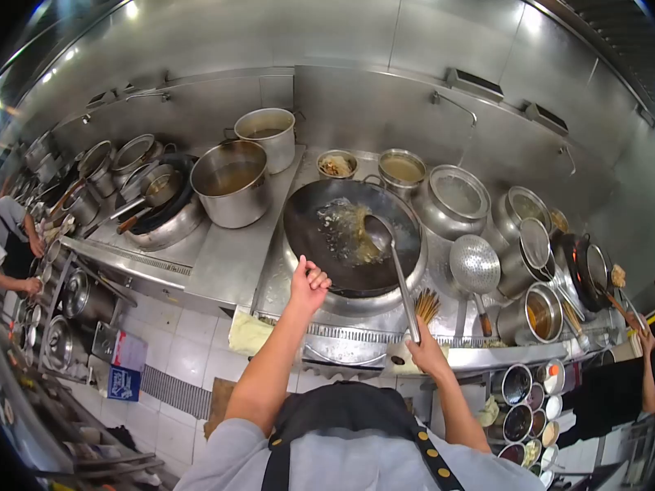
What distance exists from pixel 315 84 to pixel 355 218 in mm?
807

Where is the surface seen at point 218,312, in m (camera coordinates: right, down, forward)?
(-0.762, 0.460, 1.590)

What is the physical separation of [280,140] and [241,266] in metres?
0.56

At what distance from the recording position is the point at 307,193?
816 millimetres

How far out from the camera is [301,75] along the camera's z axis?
1.12 meters

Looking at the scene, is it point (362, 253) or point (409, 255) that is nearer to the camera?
point (409, 255)

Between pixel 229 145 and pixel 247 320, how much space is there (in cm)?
68.5

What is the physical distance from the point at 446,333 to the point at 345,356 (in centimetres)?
39.8

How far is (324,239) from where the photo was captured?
0.84 metres

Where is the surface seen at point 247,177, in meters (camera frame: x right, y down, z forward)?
(-0.358, -0.301, 1.050)

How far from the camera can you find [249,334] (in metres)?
0.73

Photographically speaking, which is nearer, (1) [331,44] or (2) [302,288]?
(2) [302,288]

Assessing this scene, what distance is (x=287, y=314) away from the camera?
1.667 ft

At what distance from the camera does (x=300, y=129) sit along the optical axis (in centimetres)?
133.1

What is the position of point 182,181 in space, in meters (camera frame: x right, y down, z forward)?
(-0.705, -0.308, 1.040)

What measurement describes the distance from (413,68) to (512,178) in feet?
3.22

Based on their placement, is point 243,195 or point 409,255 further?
point 243,195

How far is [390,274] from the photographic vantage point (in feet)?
2.54

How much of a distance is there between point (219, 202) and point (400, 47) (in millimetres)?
1073

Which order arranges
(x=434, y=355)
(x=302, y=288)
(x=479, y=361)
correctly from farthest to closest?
1. (x=479, y=361)
2. (x=302, y=288)
3. (x=434, y=355)

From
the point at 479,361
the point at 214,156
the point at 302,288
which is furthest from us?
the point at 214,156

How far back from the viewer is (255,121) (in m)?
1.12

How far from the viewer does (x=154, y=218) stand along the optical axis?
37.05 inches
